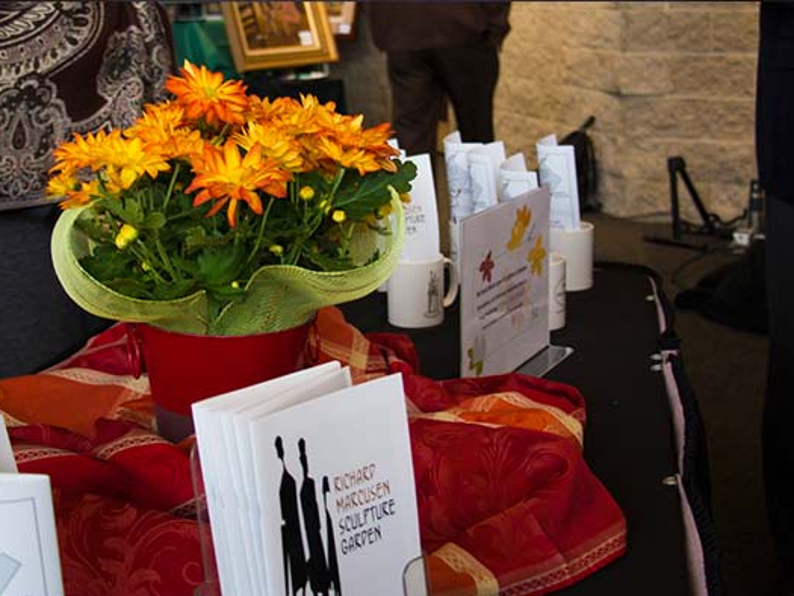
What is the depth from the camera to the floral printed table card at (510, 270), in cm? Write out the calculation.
Edges: (504, 201), (504, 374)
Physical span parallel to the image plane: about 20.6 cm
Span in pixels = 374 - 201 = 173 px
Focal length: about 1220 px
Distance = focal length * physical span / span in pixels = 1220 * 20.6 / 173 = 145.3 cm
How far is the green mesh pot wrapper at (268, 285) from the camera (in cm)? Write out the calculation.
Edges: (55, 274), (400, 256)
Physical span parallel to the image plane: about 32.1 cm
Span in pixels = sqrt((400 - 55)^2 + (274 - 256)^2) = 345 px
Distance = focal length * physical span / span in pixels = 1220 * 32.1 / 345 = 113.5 cm
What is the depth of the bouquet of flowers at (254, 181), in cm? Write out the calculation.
Edges: (47, 188), (411, 188)
Physical span parallel to the image plane: about 32.9 cm
Span in pixels = 411 - 47 = 364 px
Distance = focal length * physical span / span in pixels = 1220 * 32.9 / 364 = 110.3 cm
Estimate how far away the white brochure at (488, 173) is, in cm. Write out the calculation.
Edges: (485, 144), (486, 209)
Physical span parallel to the image plane: about 9.2 cm
Span in pixels = sqrt((486 - 485)^2 + (209 - 144)^2) = 65 px
Distance = focal length * physical span / span in pixels = 1220 * 9.2 / 65 = 172.7 cm
